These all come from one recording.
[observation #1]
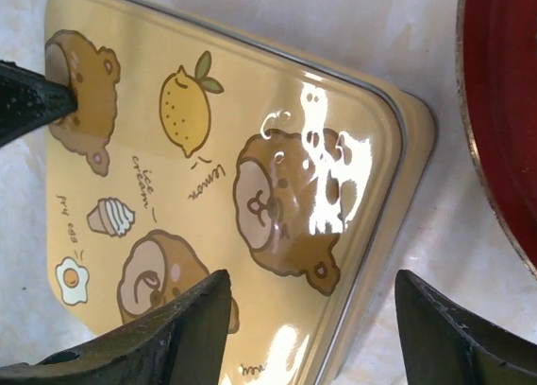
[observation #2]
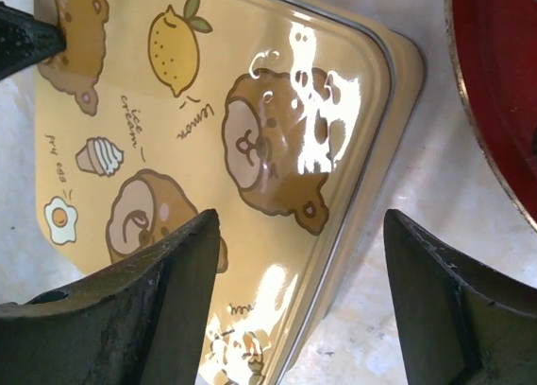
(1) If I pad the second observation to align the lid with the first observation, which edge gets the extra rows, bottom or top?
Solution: top
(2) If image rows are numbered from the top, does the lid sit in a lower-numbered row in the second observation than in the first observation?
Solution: yes
